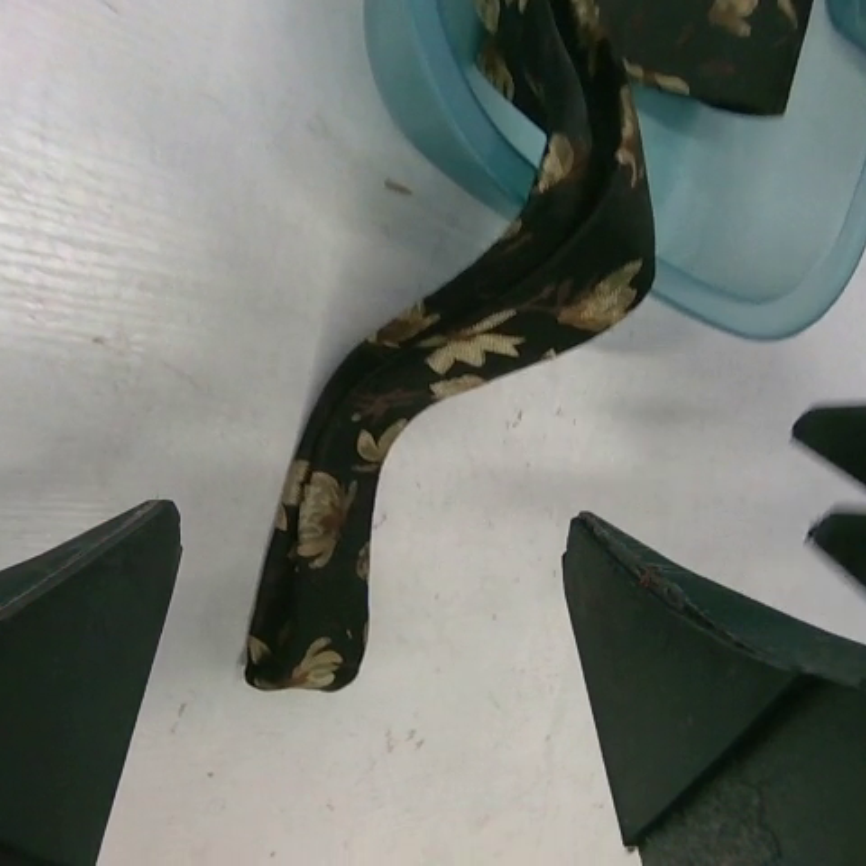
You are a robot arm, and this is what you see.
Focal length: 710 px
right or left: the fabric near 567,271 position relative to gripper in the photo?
Right
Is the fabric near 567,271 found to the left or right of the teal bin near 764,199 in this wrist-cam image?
Left
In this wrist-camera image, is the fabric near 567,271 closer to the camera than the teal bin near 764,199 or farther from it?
Closer
